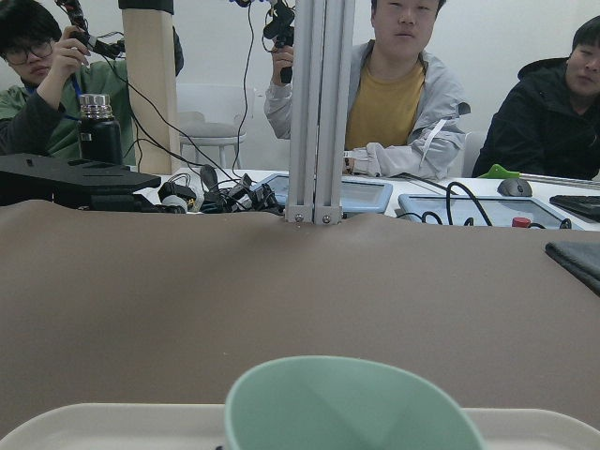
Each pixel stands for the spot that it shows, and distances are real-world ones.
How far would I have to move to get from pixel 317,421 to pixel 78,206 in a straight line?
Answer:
0.523 meters
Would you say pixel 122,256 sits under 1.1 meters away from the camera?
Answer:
Yes
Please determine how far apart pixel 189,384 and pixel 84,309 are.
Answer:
0.129 meters
